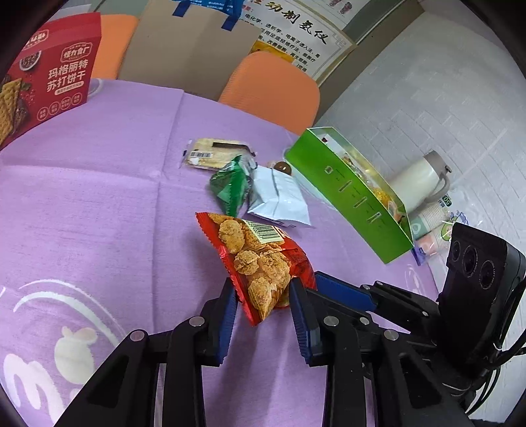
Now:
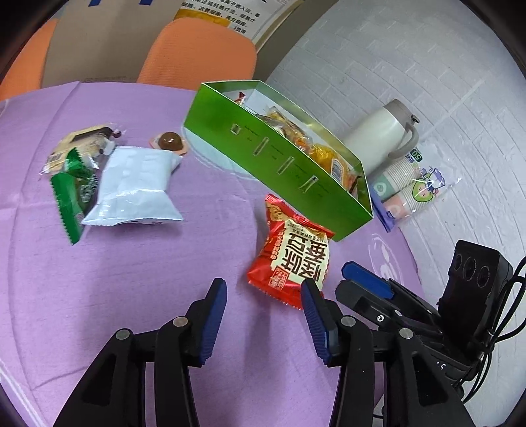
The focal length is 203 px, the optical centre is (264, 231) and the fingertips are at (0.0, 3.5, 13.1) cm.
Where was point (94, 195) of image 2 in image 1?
[248, 195]
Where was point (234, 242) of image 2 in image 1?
[326, 251]
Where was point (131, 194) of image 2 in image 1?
[287, 202]
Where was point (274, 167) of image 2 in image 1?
[351, 202]
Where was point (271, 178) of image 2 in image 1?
[347, 210]
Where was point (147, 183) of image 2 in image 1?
[296, 198]
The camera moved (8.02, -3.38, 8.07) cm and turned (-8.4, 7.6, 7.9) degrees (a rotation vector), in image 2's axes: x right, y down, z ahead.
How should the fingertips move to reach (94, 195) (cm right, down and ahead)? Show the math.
Match in image 1: (248, 195)
Lens distortion: too large to triangulate
Estimated depth ≈ 11.3 cm
Right of the camera ≈ -13.0 cm
Down from the camera ≈ -2.8 cm
From the fingertips = (right, down, depth) - fingertips = (-13.0, -2.8, 11.3) - (0.0, 3.5, 13.1) = (-13.0, -6.3, -1.8) cm
Between the fingers? no
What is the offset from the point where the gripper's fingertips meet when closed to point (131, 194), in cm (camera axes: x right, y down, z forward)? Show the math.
Match in image 1: (287, 202)
Lens distortion: too large to triangulate
Estimated depth ≈ 11.5 cm
Right of the camera ≈ -9.0 cm
Down from the camera ≈ -2.5 cm
From the fingertips = (right, down, depth) - fingertips = (-9.0, -2.5, 11.5) - (0.0, 3.5, 13.1) = (-9.0, -6.0, -1.6) cm
Between the fingers? no
